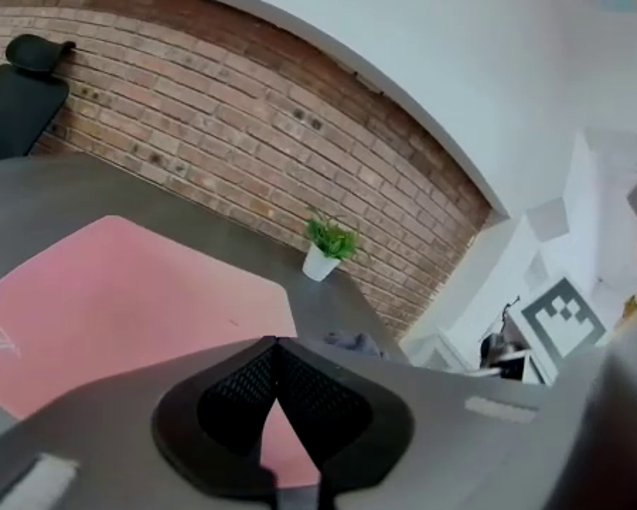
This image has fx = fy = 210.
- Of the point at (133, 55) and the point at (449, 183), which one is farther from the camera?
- The farther one is the point at (449, 183).
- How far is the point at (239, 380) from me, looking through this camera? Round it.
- Around 0.07m.
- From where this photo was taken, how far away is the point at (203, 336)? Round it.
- It's 0.26m away.
